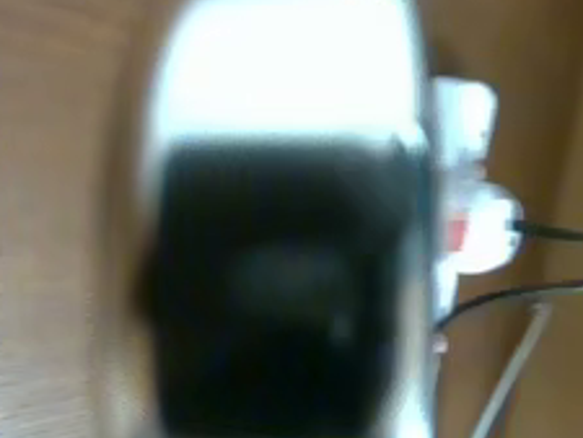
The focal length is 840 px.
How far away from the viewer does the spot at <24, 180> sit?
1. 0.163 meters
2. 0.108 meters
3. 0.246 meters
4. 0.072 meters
3
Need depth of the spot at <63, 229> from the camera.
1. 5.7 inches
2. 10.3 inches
2
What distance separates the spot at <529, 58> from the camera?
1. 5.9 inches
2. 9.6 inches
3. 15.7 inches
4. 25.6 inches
4
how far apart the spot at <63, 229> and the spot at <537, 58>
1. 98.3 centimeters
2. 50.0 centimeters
2
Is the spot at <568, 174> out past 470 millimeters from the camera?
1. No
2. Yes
2
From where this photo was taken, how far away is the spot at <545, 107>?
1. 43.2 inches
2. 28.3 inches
2
